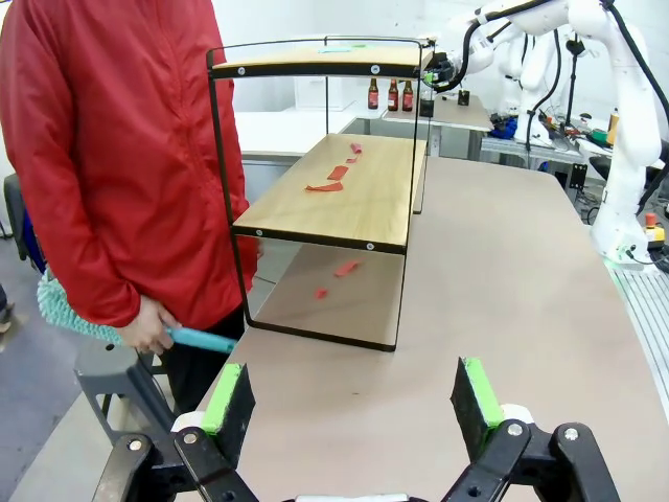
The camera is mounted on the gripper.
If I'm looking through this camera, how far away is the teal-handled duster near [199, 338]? ~67 cm
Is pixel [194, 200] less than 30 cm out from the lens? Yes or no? no
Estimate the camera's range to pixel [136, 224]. ~55 cm
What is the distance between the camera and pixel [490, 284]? ~59 cm
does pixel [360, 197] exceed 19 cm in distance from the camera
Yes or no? yes
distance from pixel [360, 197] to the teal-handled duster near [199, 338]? ~41 cm
